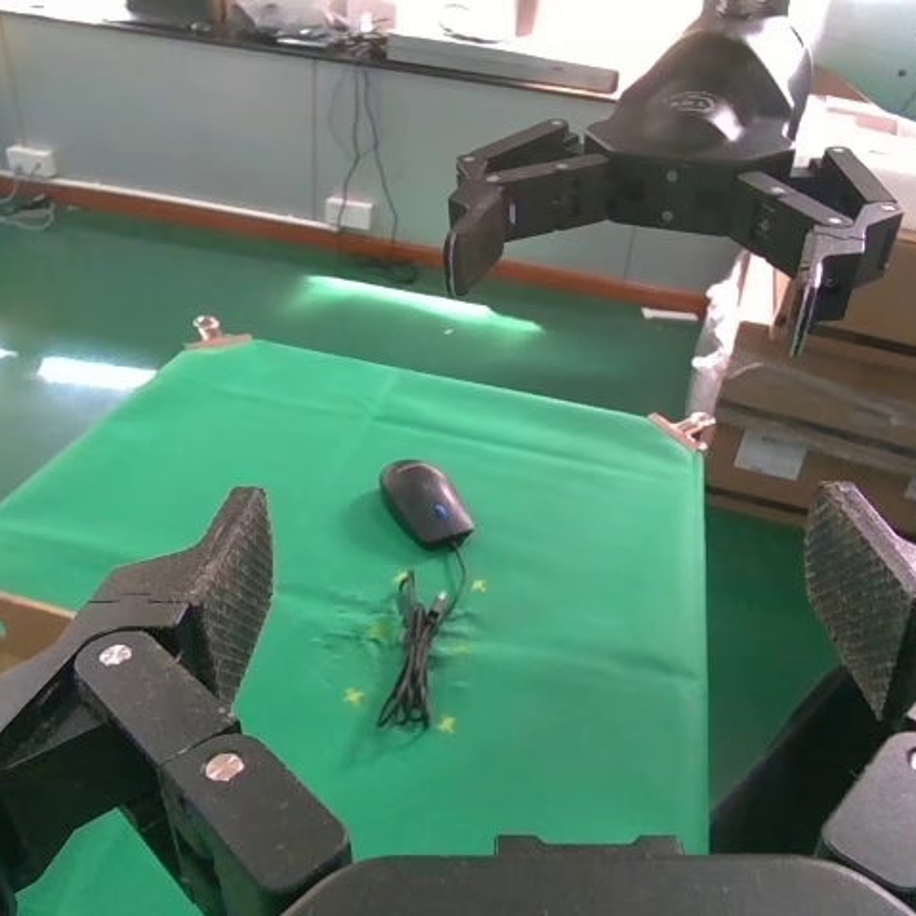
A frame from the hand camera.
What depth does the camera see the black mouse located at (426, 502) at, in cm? 72.8 cm
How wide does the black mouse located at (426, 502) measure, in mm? 60 mm
